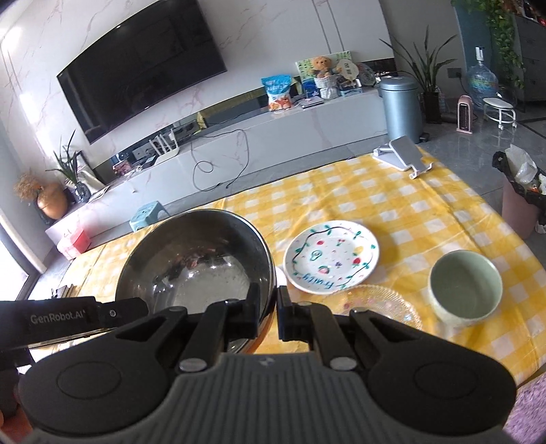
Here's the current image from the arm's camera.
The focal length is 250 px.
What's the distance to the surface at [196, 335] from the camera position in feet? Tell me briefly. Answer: 0.2 feet or so.
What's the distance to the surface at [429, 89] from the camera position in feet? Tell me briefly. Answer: 4.5 feet or so.
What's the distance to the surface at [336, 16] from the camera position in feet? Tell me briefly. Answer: 4.0 feet or so.
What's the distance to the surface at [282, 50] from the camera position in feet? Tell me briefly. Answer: 4.6 feet or so.
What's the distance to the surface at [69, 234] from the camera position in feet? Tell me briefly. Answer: 5.6 feet or so.
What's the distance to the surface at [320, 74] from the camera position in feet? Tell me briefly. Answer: 4.6 feet or so.
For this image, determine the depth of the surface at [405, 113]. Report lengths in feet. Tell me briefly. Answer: Roughly 4.0 feet from the viewpoint.
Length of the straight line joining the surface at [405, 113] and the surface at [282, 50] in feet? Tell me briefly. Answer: Roughly 2.9 feet.
